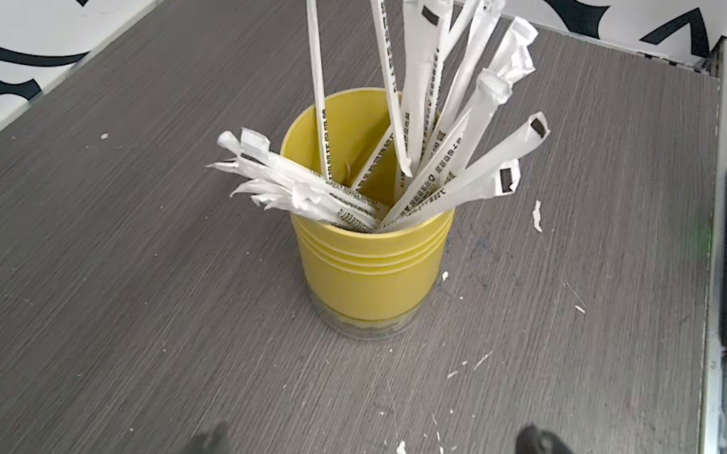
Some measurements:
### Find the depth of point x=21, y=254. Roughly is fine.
17 inches

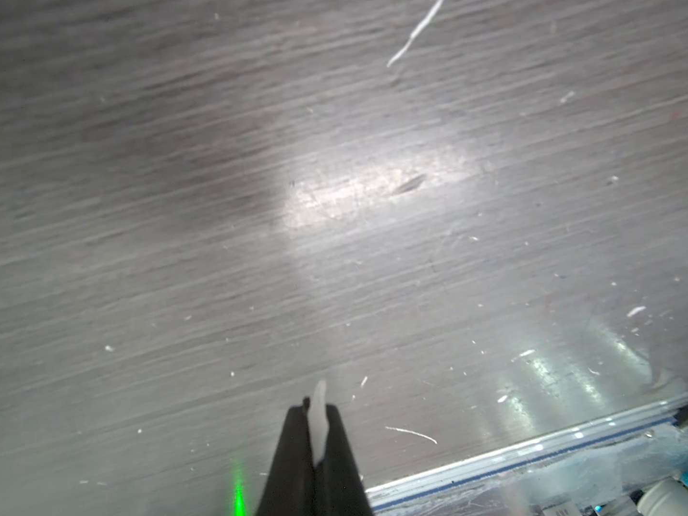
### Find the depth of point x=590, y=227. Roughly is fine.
6 inches

